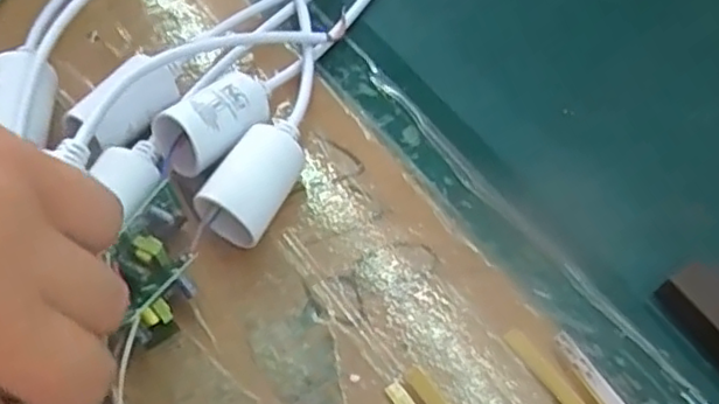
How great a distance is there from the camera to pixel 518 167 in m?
0.337

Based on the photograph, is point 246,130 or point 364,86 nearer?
point 246,130

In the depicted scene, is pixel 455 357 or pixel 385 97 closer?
pixel 455 357

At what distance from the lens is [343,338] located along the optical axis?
283 millimetres

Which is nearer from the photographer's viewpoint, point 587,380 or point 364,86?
point 587,380

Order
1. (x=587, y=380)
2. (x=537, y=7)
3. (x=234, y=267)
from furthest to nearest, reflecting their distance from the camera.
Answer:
(x=537, y=7), (x=234, y=267), (x=587, y=380)

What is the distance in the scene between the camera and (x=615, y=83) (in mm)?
364

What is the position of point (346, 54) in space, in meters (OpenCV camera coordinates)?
(-0.007, -0.072, 0.356)

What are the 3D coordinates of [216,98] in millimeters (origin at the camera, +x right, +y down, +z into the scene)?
(-57, -41, 294)

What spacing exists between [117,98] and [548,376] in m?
0.196

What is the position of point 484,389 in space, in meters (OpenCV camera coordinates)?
(0.047, 0.070, 0.274)

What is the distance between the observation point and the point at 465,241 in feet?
1.000

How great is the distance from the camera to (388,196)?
31.5cm

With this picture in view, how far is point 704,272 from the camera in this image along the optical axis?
0.309 metres

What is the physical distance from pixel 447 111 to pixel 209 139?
0.382ft

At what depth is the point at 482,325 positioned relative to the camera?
0.287 m

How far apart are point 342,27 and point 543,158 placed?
11.5 cm

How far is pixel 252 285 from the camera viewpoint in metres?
0.292

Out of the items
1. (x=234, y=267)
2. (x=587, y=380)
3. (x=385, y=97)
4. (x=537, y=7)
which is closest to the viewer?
(x=587, y=380)

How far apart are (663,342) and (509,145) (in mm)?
110

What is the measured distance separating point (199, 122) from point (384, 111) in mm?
90

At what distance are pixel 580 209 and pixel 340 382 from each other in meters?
0.134

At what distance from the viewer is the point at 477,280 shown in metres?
0.296
